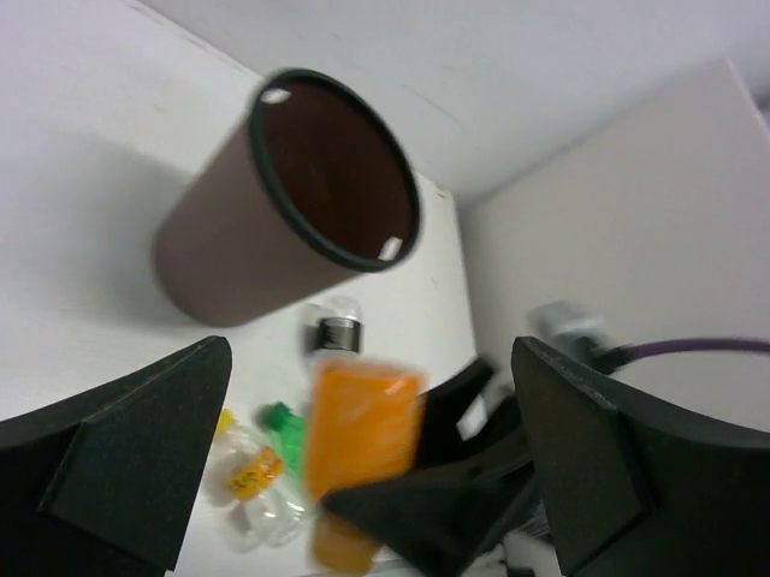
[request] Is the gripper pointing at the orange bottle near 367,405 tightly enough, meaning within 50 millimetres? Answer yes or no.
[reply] No.
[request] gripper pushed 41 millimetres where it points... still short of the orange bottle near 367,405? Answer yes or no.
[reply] No.
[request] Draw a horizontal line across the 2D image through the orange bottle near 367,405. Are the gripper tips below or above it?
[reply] Above.
